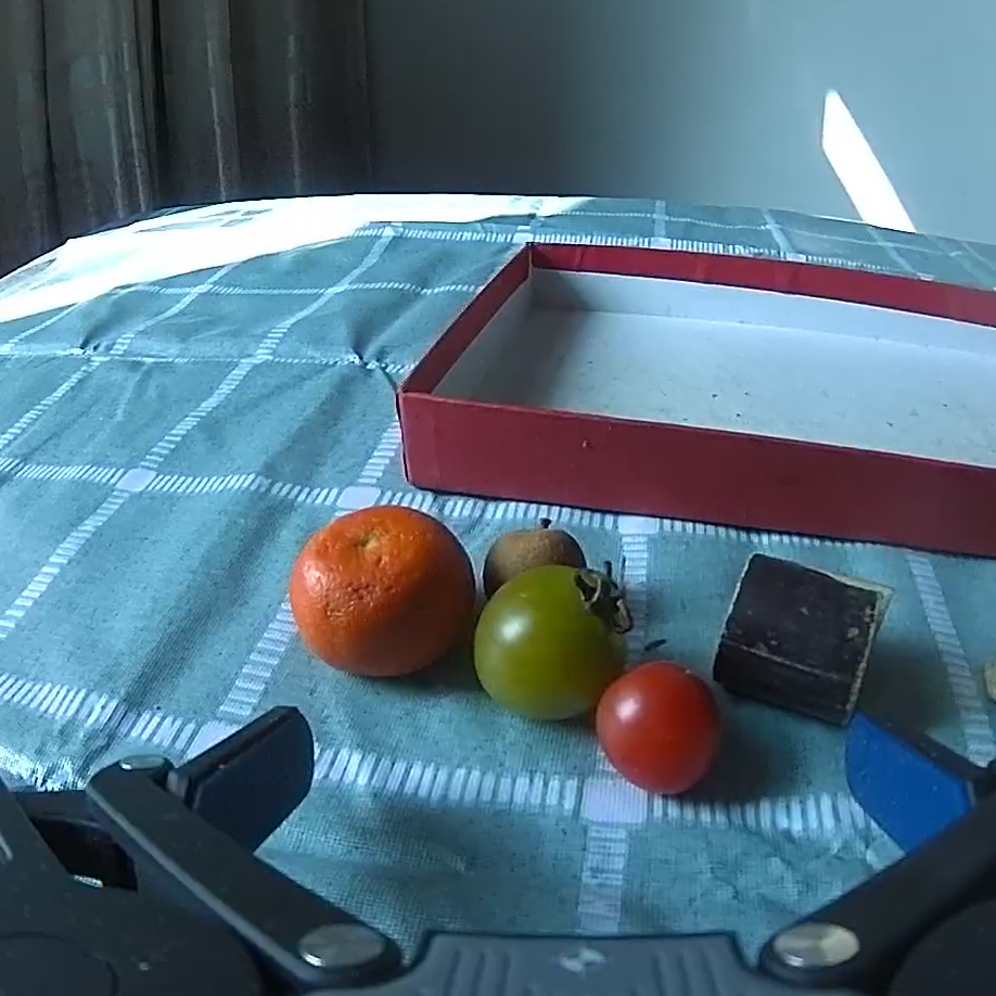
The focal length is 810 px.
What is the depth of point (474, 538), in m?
0.239
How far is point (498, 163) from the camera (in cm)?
120.6
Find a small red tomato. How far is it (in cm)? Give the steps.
Location: (660, 724)
Edge pixels: (601, 697), (715, 754)
Size in pixels = √((715 − 601)² + (754 − 697)²) = 127 px
Real size ≈ 2.6 cm
Depth = focal length × real size / size in pixels = 810 × 2.6 / 127 = 16.6 cm
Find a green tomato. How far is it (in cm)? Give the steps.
Location: (546, 646)
Edge pixels: (551, 565), (551, 719)
Size in pixels = 719 − 565 = 154 px
Real size ≈ 3.3 cm
Depth = focal length × real size / size in pixels = 810 × 3.3 / 154 = 17.4 cm
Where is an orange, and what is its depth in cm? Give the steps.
Location: (383, 587)
Edge pixels: (290, 591), (474, 591)
Size in pixels = 474 − 290 = 184 px
Real size ≈ 4.4 cm
Depth = focal length × real size / size in pixels = 810 × 4.4 / 184 = 19.4 cm
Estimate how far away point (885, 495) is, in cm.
22.7
